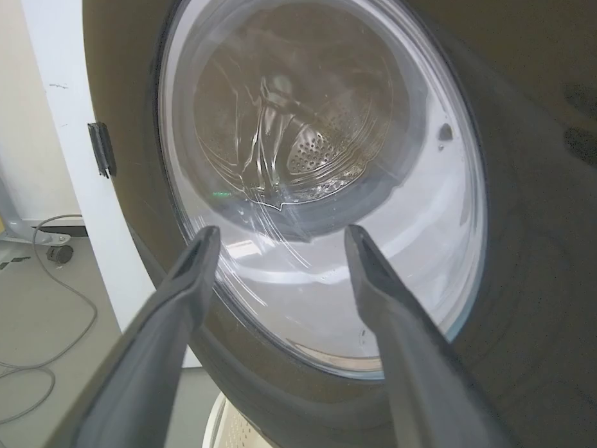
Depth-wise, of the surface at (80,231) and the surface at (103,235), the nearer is the surface at (103,235).
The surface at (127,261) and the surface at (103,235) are 5.3 cm apart.
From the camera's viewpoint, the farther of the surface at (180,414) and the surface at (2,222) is the surface at (2,222).
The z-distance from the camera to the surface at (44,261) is 91.6 cm.
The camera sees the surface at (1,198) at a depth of 86.5 cm.
